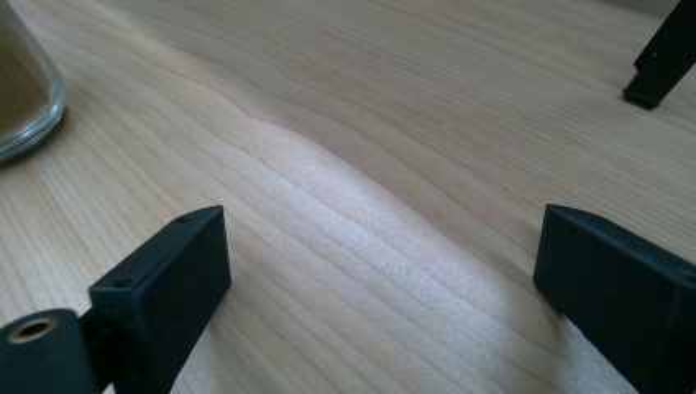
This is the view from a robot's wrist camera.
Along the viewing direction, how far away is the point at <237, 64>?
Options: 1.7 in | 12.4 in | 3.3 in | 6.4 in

6.4 in

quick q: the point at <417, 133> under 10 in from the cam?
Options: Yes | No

Yes

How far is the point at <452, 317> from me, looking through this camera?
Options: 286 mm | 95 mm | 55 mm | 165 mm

95 mm

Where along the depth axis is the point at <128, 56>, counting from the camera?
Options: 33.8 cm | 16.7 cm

16.7 cm

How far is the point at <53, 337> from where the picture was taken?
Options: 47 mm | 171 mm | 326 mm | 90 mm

47 mm

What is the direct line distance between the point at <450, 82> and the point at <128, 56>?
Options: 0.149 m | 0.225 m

0.149 m

